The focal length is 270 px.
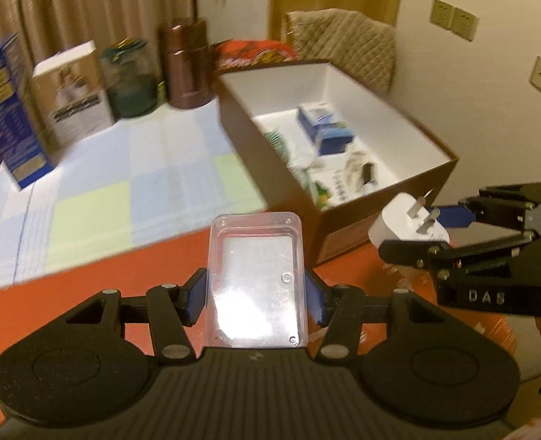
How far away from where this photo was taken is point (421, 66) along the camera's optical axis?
71.3cm

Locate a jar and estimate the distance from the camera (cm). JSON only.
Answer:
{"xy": [131, 83], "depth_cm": 45.5}

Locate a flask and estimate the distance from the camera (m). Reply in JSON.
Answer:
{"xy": [187, 64], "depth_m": 0.466}

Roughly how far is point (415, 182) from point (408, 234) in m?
0.145

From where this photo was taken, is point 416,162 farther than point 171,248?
Yes

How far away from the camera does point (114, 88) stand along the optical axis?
0.443 m

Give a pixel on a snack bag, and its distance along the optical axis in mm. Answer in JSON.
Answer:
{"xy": [253, 52], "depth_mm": 523}

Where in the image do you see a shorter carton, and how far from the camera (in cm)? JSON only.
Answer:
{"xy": [75, 94], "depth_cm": 38.6}

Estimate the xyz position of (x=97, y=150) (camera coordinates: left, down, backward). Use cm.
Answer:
(34.1, -13.6, -44.6)

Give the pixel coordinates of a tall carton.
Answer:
(7,112)

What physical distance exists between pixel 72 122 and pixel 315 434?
611 millimetres

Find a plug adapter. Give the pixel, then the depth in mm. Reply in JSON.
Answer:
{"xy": [405, 224], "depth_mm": 173}

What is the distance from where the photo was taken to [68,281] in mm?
287

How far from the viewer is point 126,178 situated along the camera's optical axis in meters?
0.404

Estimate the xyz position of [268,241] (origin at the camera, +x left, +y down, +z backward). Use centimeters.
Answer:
(0.1, 1.2, -14.9)

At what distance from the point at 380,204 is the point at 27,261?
1.636ft

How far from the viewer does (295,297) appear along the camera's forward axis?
0.135 meters

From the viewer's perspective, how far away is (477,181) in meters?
0.696

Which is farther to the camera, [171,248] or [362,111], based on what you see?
[362,111]

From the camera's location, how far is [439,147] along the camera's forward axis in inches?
13.11

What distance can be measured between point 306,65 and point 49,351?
0.564 metres

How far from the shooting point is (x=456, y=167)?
29.90 inches

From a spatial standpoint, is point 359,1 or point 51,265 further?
point 359,1
